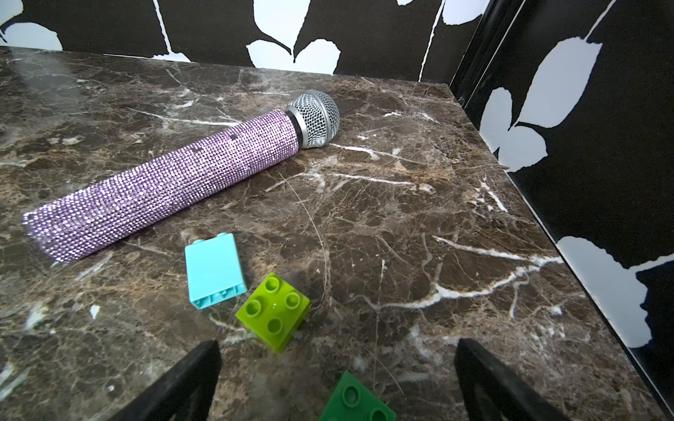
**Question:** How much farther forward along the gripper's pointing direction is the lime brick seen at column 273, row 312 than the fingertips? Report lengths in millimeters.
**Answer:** 40mm

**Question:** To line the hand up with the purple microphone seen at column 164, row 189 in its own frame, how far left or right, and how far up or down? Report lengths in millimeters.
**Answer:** left: 122mm and up: 29mm

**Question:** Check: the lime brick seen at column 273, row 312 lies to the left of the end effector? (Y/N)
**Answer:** Y

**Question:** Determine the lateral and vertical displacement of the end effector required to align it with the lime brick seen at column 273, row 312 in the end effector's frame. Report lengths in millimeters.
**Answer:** left: 37mm and down: 24mm

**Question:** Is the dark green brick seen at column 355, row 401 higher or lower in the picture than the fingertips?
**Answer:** lower

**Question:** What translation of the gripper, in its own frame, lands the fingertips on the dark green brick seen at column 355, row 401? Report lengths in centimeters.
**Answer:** right: 1.1cm, down: 4.6cm and forward: 0.7cm

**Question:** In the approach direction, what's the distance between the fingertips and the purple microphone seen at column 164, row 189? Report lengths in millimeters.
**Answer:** 95mm

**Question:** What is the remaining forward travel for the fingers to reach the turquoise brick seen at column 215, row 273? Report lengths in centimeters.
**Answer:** 6.0cm

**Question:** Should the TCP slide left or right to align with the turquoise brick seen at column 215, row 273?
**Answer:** left

